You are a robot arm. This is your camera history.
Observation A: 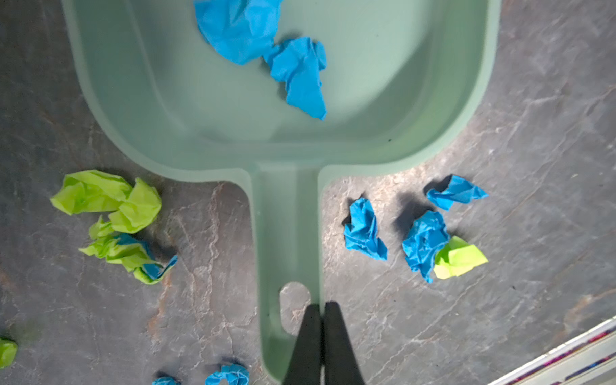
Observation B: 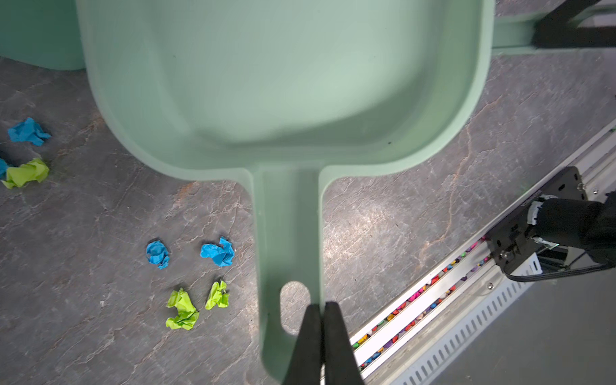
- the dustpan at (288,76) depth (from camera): 104 millimeters
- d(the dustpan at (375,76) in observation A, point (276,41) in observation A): 46 millimeters
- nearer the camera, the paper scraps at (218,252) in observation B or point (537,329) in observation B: The paper scraps at (218,252) in observation B
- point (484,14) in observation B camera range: 71 millimeters
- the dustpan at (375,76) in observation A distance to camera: 102 millimeters
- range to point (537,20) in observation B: 137 millimeters
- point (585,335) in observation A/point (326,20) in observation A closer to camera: Point (326,20) in observation A
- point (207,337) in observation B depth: 263 millimeters
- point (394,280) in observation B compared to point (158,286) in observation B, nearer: Point (158,286) in observation B
